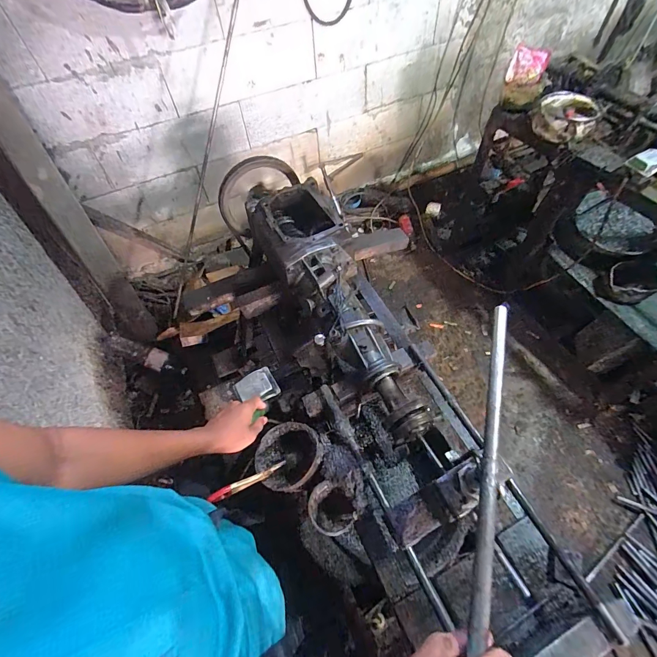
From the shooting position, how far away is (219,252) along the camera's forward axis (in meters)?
1.868

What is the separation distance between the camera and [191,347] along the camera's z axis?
1484 mm

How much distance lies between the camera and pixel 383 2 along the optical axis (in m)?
1.364

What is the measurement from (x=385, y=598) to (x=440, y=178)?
6.674ft

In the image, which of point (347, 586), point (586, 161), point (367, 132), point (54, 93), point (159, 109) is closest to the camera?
point (347, 586)

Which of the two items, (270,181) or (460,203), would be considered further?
(460,203)

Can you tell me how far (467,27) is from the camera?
5.019ft

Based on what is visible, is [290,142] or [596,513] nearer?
[596,513]

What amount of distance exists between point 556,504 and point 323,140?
5.871ft

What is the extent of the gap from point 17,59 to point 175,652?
64.26 inches

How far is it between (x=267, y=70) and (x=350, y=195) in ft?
2.459

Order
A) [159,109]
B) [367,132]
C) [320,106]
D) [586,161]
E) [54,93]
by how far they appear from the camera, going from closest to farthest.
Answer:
1. [586,161]
2. [54,93]
3. [159,109]
4. [320,106]
5. [367,132]

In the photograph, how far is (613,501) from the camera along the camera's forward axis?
1195mm

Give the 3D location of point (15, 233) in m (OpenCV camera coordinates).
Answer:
(-1.018, -0.307, 1.128)

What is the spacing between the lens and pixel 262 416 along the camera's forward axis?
666mm

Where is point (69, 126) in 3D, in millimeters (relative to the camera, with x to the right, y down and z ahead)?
(-934, -729, 1250)

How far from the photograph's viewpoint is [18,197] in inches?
45.89

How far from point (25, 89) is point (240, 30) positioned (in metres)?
0.744

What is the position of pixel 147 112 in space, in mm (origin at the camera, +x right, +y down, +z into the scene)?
(-689, -822, 1318)

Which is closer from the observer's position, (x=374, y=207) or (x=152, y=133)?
(x=152, y=133)

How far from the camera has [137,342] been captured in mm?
1475

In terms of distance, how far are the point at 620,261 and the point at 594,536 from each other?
0.941 m

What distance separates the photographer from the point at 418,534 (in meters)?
0.529
